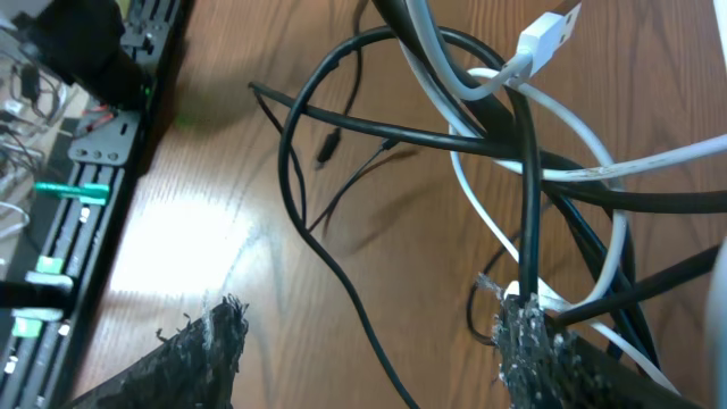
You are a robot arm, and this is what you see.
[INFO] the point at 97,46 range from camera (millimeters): 352
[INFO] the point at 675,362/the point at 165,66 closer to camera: point at 675,362
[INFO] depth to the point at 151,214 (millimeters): 430
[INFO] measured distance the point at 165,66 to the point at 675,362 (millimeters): 685
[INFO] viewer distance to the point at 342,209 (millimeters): 431
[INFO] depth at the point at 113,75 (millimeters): 392
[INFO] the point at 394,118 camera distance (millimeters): 467
